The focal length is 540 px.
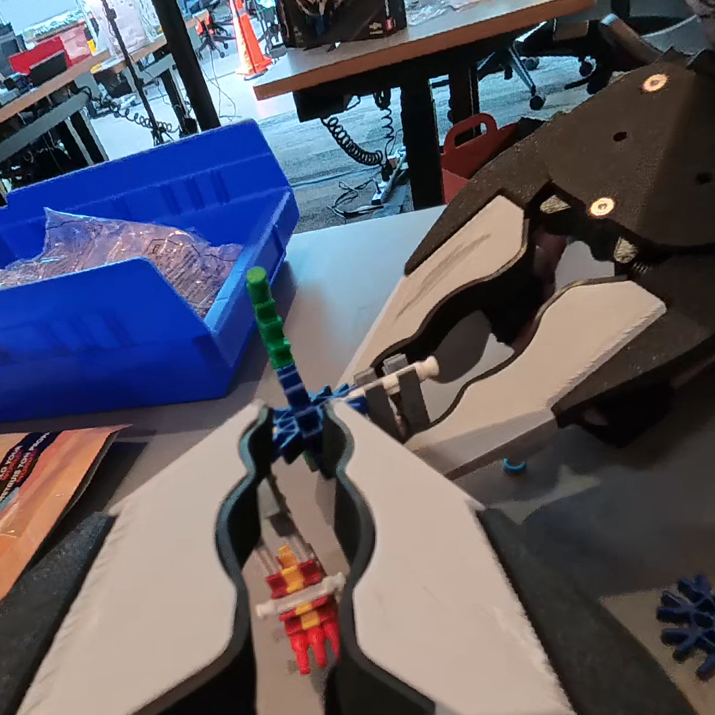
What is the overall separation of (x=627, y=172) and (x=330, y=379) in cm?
19.0

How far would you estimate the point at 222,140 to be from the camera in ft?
1.476

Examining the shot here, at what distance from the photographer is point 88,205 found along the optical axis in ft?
1.595

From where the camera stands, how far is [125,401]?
35.3cm

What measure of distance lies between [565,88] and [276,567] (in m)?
3.153

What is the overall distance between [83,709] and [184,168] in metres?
0.464

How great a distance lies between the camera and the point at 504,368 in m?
0.172

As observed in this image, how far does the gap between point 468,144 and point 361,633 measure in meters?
1.985

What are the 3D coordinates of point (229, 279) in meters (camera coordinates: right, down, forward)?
(-0.083, -0.044, 0.349)

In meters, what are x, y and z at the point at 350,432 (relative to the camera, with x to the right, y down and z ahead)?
(-0.002, 0.017, 0.117)

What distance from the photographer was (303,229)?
8.187 feet

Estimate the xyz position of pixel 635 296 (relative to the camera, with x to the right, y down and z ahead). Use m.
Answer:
(0.076, -0.014, 0.167)

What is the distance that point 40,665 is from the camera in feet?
0.192

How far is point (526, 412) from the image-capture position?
163 mm

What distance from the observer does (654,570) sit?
194 mm

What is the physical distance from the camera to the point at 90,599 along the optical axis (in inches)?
2.72
